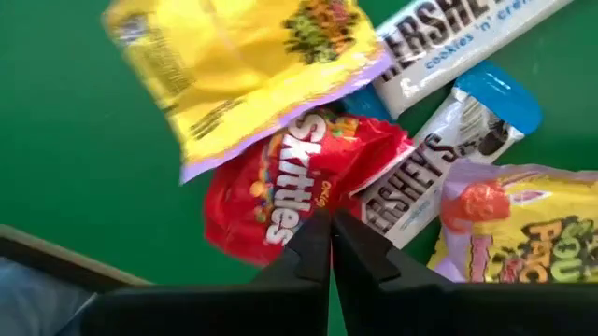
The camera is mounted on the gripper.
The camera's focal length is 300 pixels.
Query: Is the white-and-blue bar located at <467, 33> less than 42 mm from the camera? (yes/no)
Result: no
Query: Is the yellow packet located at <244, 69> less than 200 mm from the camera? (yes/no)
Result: yes
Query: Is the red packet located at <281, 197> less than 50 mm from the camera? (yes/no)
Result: no
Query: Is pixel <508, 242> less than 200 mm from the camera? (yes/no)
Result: yes
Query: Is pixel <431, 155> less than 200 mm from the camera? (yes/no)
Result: yes
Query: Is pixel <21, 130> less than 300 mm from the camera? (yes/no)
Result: yes
